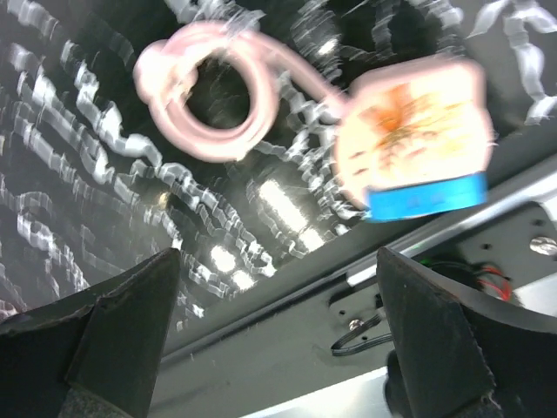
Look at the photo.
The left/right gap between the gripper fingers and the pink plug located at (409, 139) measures 0.066 m to the right.
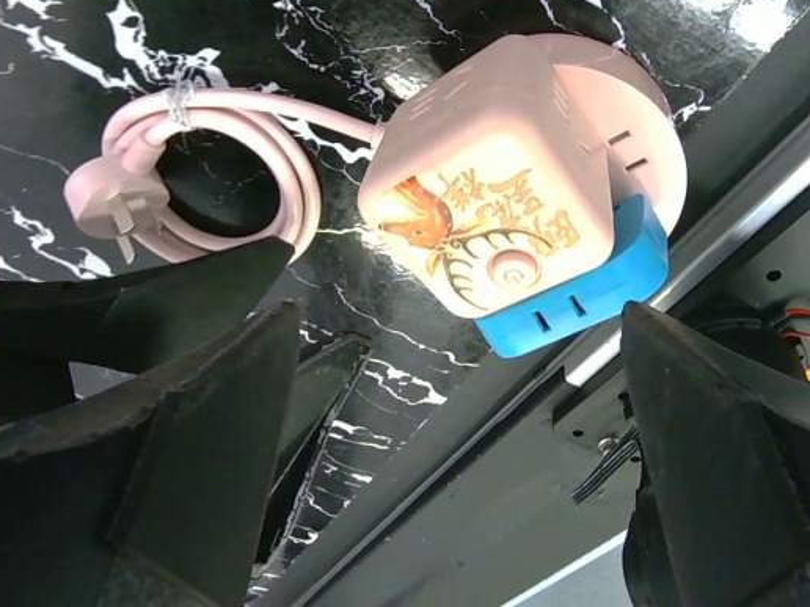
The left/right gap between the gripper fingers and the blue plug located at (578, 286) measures 0.035 m to the right.
